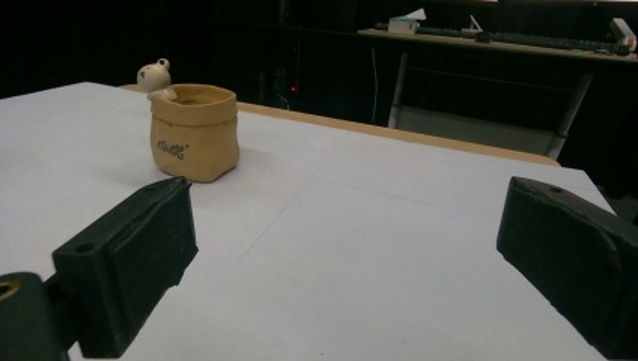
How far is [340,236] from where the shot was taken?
10.03 inches

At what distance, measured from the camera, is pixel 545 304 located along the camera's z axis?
206mm

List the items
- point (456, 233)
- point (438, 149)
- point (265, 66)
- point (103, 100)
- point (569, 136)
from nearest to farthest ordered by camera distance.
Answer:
point (456, 233)
point (438, 149)
point (103, 100)
point (569, 136)
point (265, 66)

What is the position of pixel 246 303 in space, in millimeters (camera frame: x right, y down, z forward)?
(-43, 73, 195)

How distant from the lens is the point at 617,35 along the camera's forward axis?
129.0 centimetres

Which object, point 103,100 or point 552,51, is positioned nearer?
point 103,100

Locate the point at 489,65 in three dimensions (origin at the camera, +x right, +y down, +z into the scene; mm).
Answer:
(824, -552, 1562)

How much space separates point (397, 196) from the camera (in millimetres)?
313

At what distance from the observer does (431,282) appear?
0.22 meters

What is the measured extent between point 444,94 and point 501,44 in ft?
1.89

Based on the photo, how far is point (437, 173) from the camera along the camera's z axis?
0.36 meters

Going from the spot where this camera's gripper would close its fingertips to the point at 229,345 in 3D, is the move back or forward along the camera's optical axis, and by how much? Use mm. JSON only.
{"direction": "forward", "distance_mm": 58}

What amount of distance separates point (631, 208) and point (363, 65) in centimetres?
145.0

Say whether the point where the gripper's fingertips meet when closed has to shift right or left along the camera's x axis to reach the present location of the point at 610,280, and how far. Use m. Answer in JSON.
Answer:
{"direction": "right", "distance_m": 0.046}

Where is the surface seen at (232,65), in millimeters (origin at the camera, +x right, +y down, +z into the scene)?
(-397, -532, 1511)

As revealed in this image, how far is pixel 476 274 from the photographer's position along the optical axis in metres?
0.23

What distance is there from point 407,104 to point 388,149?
1435mm

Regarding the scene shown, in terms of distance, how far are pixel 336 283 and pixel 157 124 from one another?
21.6 cm

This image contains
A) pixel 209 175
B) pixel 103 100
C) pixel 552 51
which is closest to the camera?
pixel 209 175

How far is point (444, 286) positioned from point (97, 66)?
1574 millimetres

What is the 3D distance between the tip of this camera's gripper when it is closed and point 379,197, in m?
0.20

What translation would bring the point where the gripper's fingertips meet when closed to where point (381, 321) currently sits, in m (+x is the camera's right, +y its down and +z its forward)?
(0.028, 0.075, 0.077)

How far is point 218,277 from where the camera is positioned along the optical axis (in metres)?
0.21

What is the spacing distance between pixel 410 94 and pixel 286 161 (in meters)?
1.53

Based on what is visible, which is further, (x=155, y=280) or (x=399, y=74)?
(x=399, y=74)

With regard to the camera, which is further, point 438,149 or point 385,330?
point 438,149

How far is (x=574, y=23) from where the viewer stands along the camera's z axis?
1.51m
